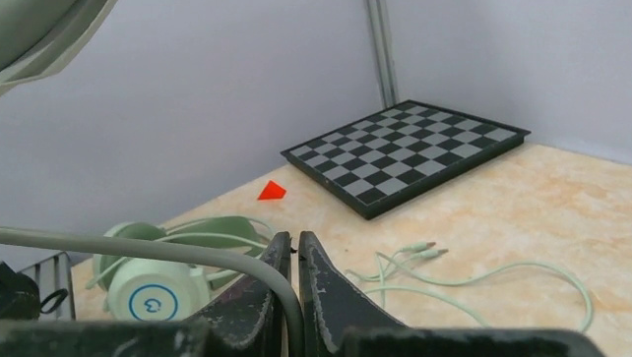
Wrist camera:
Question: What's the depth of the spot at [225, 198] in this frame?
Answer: Roughly 76.9 cm from the viewpoint.

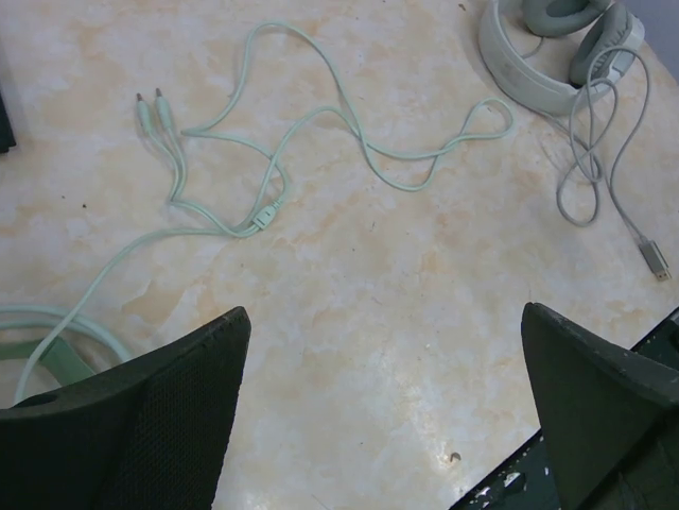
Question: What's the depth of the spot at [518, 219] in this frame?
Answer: Roughly 46.7 cm from the viewpoint.

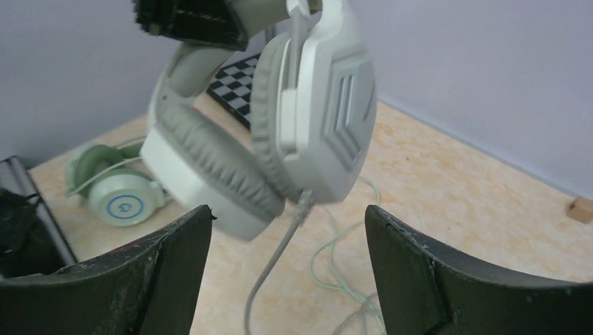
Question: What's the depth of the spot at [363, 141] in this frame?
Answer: Roughly 18.5 cm from the viewpoint.

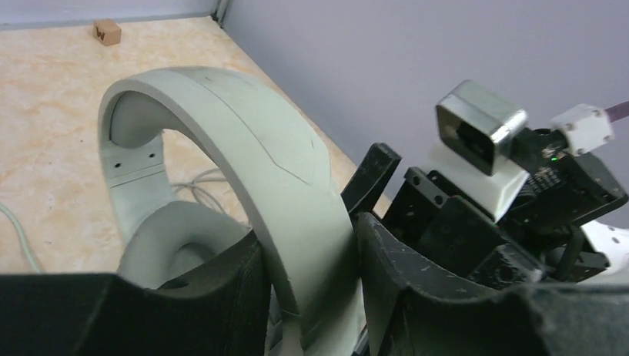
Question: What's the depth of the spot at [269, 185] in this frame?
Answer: Roughly 10.7 cm from the viewpoint.

